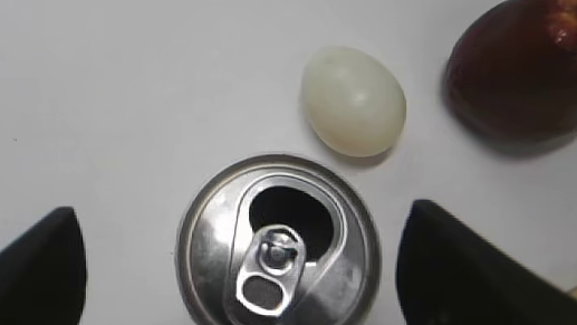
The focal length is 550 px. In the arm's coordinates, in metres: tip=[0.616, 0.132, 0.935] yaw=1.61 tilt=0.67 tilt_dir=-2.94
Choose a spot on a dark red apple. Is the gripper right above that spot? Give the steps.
Dark red apple: pixel (528, 60)
Spot straight below the gripper: (277, 257)
Error right in the picture ~ 0.100 m
Error up in the picture ~ 0.072 m
Picture right, in the arm's axes = (cos(yaw), sin(yaw)) = (cos(1.61), sin(1.61)) = (-0.039, 0.999)
Picture up, in the arm's axes = (-sin(yaw), cos(yaw)) = (-0.999, -0.039)
Move = error right * picture right + error up * picture up = 0.100 * (-0.039, 0.999) + 0.072 * (-0.999, -0.039) = (-0.076, 0.097) m
Goal = tip + move = (0.616, 0.132) + (-0.076, 0.097) = (0.540, 0.229) m
Length of the move = sqrt((-0.076)**2 + 0.097**2) = 0.123 m
Lined up (within 0.02 m)? 0.123 >= 0.02, so no
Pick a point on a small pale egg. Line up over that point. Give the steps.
Small pale egg: pixel (353, 102)
Spot straight below the gripper: (277, 257)
Error right in the picture ~ 0.034 m
Error up in the picture ~ 0.063 m
Picture right, in the arm's axes = (cos(yaw), sin(yaw)) = (cos(1.61), sin(1.61)) = (-0.039, 0.999)
Picture up, in the arm's axes = (-sin(yaw), cos(yaw)) = (-0.999, -0.039)
Move = error right * picture right + error up * picture up = 0.034 * (-0.039, 0.999) + 0.063 * (-0.999, -0.039) = (-0.064, 0.032) m
Goal = tip + move = (0.616, 0.132) + (-0.064, 0.032) = (0.552, 0.164) m
Length of the move = sqrt((-0.064)**2 + 0.032**2) = 0.072 m
Lined up to begin with (within 0.02 m)? 0.072 >= 0.02, so no
